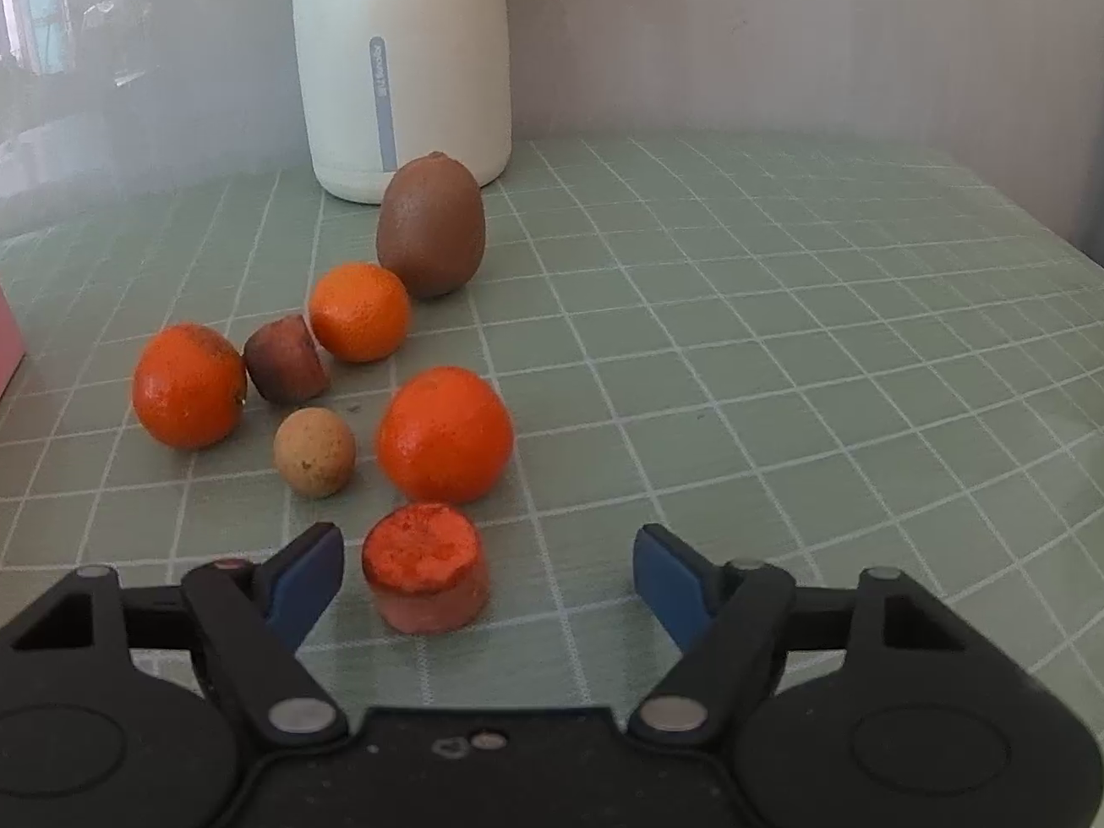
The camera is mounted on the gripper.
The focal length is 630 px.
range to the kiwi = 24 centimeters.
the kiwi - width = 4 centimeters.
